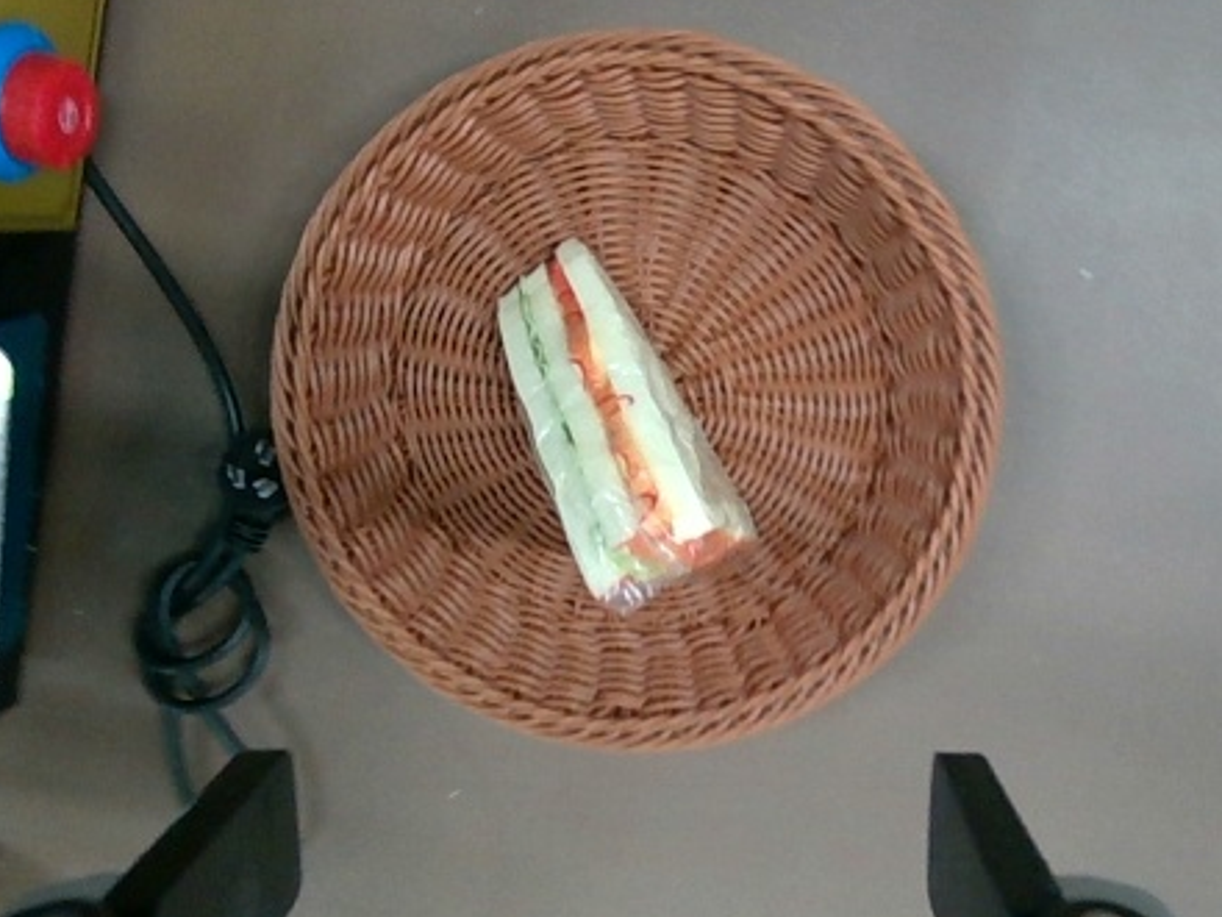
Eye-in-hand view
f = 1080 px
> At which pixel can you see the basket, and how far away, in millimeters?
x=865, y=243, 449mm
> Point to a sandwich.
x=620, y=426
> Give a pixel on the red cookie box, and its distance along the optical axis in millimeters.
No red cookie box in this image.
